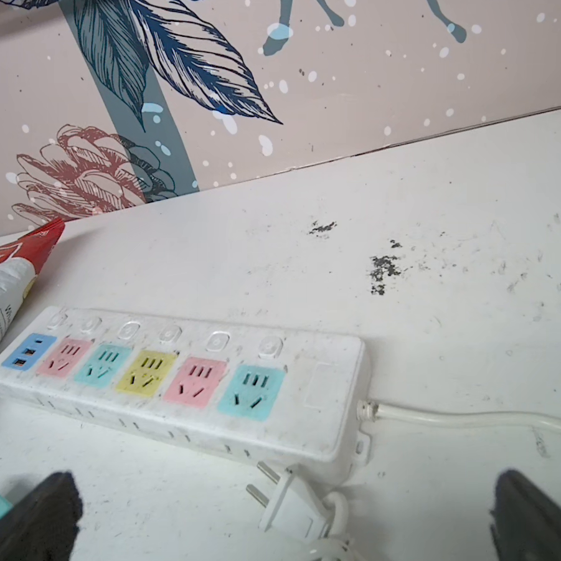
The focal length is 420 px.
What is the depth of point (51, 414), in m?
0.326
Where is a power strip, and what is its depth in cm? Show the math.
Position in the image: (182, 383)
Edge pixels: (172, 443), (188, 319)
Size in pixels = √((188 − 172)² + (443 − 319)²) = 125 px
Physical size ≈ 8.4 cm
Depth = focal length × physical size / size in pixels = 420 × 8.4 / 125 = 28.2 cm
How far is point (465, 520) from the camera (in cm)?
20.1
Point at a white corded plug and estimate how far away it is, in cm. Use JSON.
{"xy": [291, 505], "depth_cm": 20.4}
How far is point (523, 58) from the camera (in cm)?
49.7
